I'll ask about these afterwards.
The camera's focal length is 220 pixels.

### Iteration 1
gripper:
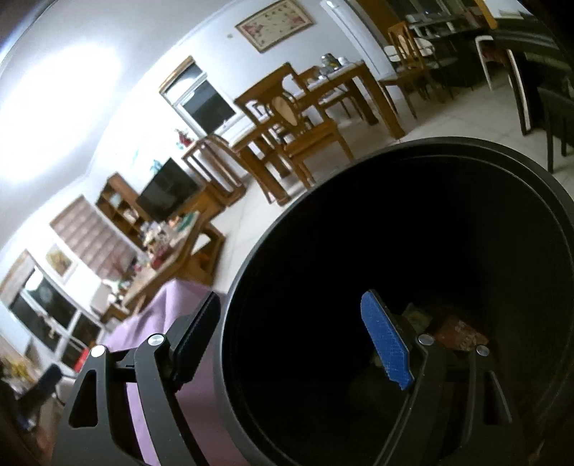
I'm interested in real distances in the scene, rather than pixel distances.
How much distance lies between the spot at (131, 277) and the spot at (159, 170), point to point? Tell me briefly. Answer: Somewhere around 5.9 ft.
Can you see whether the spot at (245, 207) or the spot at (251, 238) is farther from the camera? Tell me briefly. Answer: My answer is the spot at (245, 207).
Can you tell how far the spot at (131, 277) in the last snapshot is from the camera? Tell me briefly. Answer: Looks like 9.5 ft.

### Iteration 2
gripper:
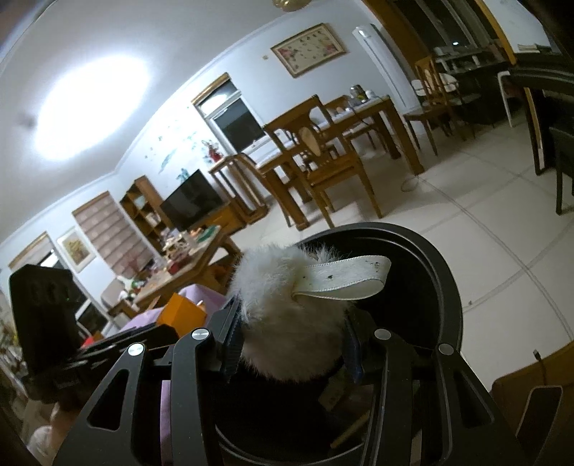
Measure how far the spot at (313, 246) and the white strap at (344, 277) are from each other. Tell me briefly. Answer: It comes to 0.6 ft.
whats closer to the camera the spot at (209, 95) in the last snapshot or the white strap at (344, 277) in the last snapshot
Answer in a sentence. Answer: The white strap at (344, 277) in the last snapshot is the nearer one.
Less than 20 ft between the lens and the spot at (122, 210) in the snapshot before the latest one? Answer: yes
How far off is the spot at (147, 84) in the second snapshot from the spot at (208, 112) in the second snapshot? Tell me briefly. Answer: ~4.1 ft
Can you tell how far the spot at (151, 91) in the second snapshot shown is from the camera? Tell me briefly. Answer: 7.9 ft.
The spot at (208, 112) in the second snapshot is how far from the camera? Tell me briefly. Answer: It's 10.5 ft away.
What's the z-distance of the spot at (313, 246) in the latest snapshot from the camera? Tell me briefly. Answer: Close to 0.9 ft.
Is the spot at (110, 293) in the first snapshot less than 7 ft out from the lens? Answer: no
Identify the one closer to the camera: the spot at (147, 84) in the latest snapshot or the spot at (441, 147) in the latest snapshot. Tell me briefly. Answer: That's the spot at (441, 147) in the latest snapshot.
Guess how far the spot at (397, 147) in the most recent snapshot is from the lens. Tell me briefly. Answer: Roughly 7.8 ft.
